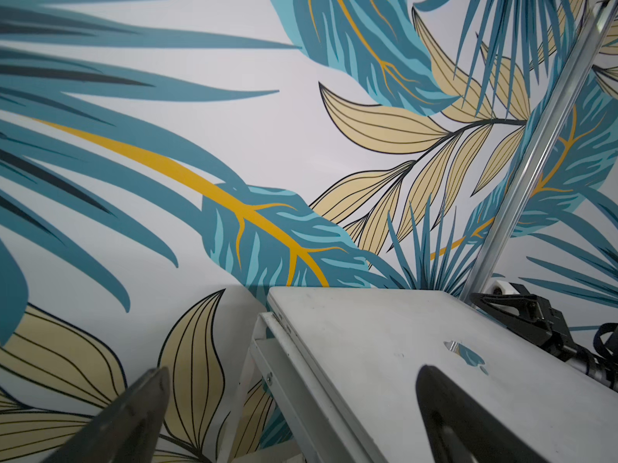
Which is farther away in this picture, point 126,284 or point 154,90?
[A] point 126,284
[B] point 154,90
A
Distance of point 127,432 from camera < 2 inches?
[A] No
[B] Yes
A
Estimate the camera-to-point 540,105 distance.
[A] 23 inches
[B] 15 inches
A
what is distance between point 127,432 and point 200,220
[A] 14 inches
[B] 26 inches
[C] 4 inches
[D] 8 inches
D
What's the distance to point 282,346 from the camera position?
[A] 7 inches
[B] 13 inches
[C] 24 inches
A
